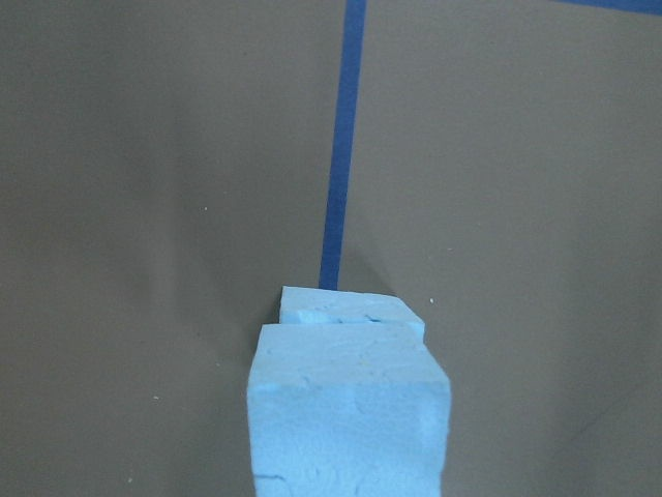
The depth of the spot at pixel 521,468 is 10.8 inches.
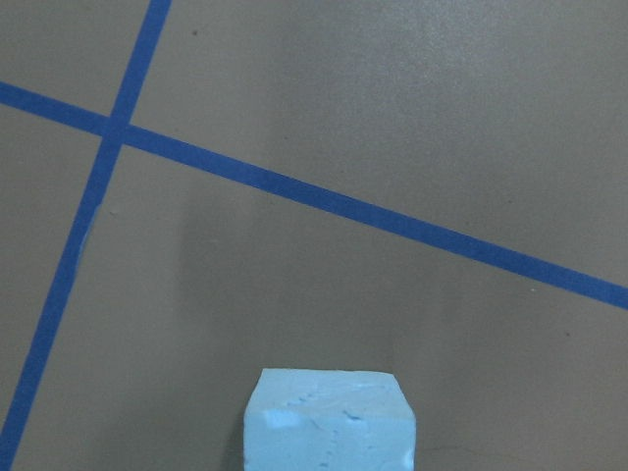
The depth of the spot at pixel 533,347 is 8.4 inches.
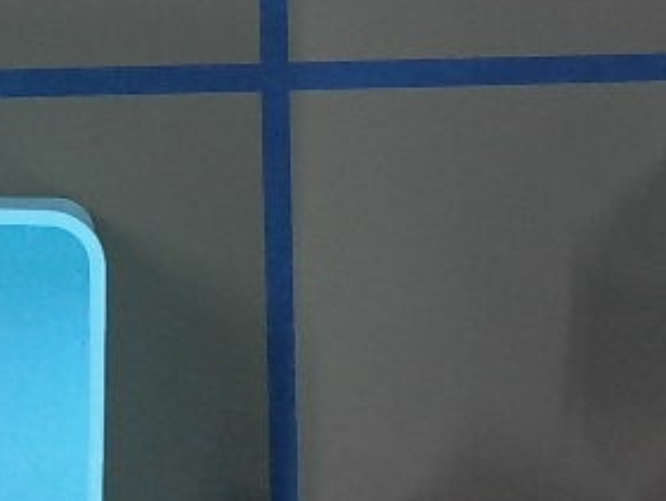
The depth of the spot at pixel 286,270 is 15.3 inches.
